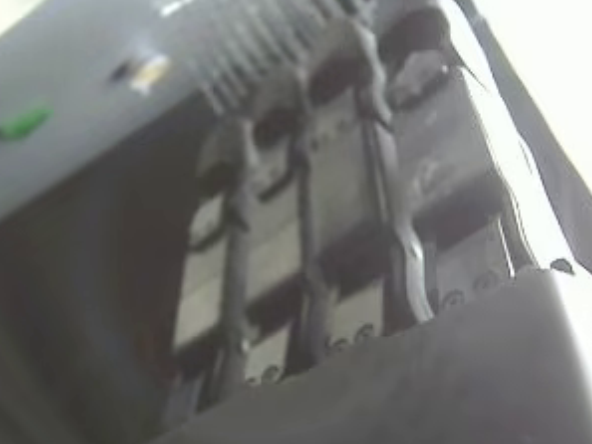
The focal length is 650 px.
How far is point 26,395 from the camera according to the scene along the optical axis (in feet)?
3.16

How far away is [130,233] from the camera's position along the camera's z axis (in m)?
0.96

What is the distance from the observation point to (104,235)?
0.96 meters

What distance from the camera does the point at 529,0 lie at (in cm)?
53.5

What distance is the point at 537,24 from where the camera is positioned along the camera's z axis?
0.54 meters
